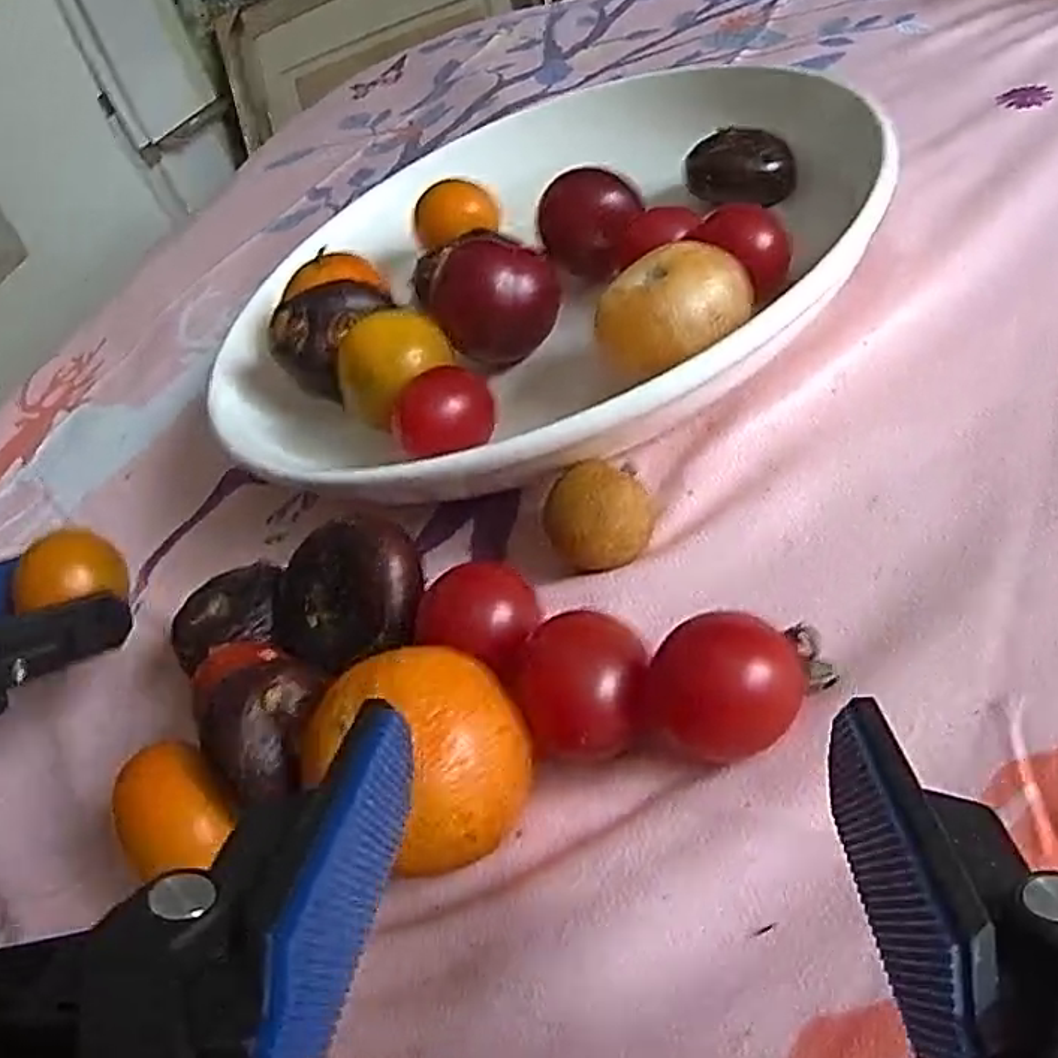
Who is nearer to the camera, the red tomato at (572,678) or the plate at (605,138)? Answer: the red tomato
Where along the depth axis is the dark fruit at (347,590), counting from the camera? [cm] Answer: 22cm
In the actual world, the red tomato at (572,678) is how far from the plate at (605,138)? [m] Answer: 0.29m
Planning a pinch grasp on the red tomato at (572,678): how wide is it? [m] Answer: 0.03m
